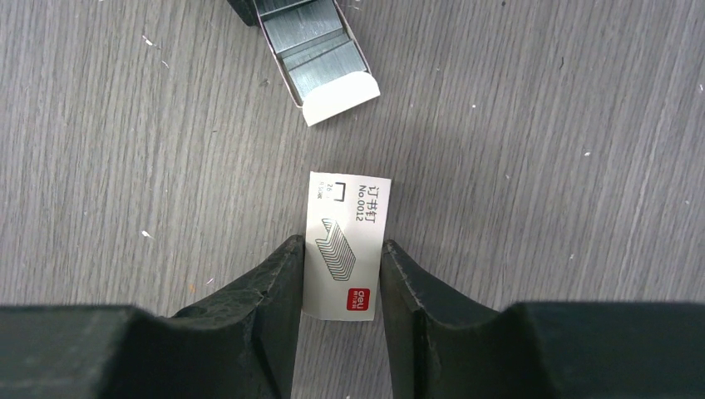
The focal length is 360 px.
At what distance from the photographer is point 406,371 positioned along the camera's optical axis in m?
0.084

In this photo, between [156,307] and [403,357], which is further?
[156,307]

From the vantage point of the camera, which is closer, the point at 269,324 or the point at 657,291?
the point at 269,324

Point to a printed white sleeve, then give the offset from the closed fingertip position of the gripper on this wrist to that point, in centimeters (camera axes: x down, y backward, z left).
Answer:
(345,207), offset (-1.7, 1.8, -0.2)

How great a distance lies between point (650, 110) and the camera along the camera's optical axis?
150 millimetres

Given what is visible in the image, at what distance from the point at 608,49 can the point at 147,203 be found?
201 millimetres

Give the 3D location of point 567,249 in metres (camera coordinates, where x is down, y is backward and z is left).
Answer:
(0.020, -0.155, -0.095)

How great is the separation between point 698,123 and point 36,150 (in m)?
0.276

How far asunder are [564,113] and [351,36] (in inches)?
3.72

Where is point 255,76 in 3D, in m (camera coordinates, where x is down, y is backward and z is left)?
(-0.051, -0.145, 0.037)

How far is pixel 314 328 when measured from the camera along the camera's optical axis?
0.155 m

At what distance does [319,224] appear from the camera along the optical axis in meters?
0.132

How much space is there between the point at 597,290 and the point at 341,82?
5.57 inches

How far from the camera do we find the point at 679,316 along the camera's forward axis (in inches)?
1.33

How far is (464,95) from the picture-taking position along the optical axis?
14.7 cm

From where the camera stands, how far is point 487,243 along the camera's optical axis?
0.504 ft

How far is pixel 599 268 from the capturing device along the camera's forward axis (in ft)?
0.511

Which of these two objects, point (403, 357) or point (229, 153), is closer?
point (403, 357)
